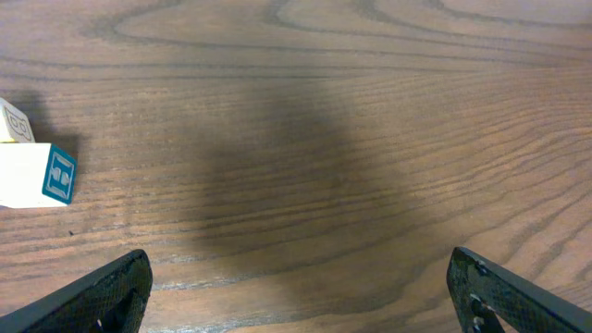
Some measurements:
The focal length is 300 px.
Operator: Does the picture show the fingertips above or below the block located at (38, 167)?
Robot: Below.
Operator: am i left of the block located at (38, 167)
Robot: No.
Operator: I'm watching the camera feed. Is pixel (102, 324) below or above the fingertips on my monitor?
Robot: Below.
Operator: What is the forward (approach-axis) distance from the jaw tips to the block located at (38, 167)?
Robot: About 7.3 centimetres.
